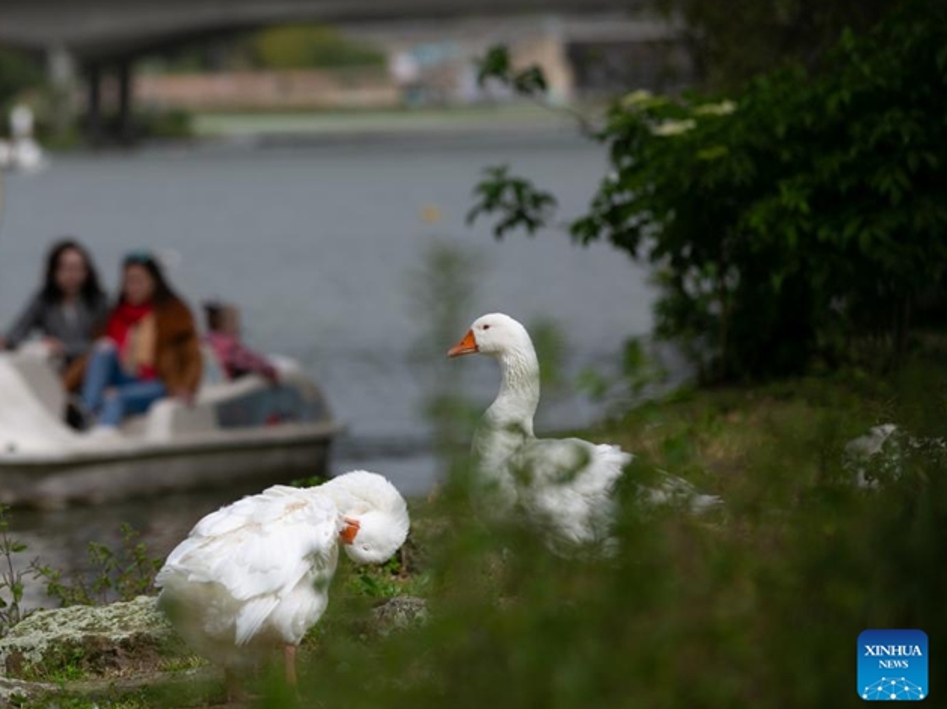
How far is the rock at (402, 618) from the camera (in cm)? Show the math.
Edge pixels: (369, 623), (426, 603)
Actual size ≈ 16.5 cm
Size in pixels = √((426 − 369)² + (623 − 603)²) = 60 px
Focal length ≈ 3940 px
Depth = focal length × actual size ÷ size in pixels = 3940 × 16.5 ÷ 60 = 1083.5 cm
